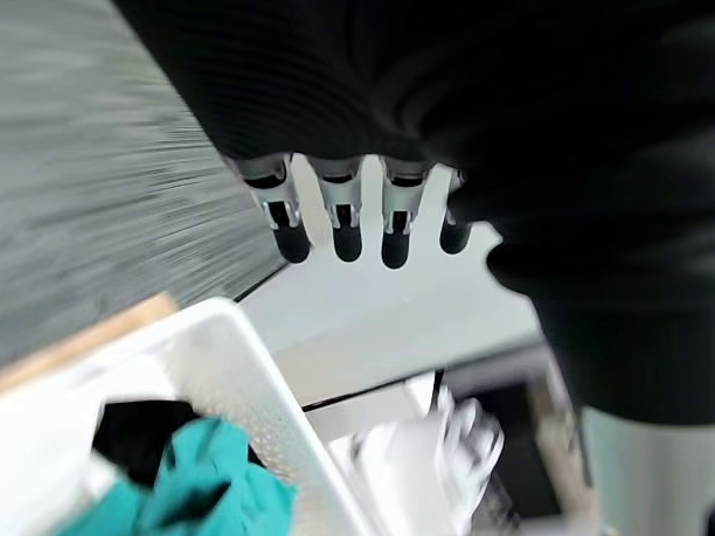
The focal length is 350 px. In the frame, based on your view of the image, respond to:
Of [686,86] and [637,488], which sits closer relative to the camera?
[686,86]

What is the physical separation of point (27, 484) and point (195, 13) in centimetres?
37.5

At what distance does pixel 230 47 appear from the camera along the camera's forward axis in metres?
0.066

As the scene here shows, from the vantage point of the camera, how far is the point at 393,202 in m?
0.142

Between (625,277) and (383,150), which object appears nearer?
(625,277)

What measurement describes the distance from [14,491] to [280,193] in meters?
0.333

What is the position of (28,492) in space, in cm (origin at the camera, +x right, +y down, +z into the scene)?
(-25.4, 17.3, 27.2)

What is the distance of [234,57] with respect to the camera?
0.068 meters

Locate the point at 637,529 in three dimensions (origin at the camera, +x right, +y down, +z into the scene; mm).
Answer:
(71, 66, 83)

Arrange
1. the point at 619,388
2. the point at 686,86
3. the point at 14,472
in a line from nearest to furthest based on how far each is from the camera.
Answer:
the point at 686,86 < the point at 619,388 < the point at 14,472

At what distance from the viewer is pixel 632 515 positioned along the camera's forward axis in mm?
82

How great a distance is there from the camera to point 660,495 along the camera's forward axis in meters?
0.075

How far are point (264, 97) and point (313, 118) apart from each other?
0.010 m

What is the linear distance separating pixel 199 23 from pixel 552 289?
0.080 m

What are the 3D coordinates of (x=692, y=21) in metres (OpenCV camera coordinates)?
(0.040, -0.030, 0.041)

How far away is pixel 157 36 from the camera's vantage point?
0.069 meters

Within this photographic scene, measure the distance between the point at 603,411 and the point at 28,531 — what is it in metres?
0.398

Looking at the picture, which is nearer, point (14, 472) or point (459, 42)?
point (459, 42)

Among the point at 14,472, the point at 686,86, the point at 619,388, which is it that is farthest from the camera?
the point at 14,472

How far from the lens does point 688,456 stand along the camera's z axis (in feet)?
0.225

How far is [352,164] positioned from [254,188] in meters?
0.036

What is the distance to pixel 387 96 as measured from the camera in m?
0.062

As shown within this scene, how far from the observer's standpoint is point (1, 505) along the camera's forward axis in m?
0.258
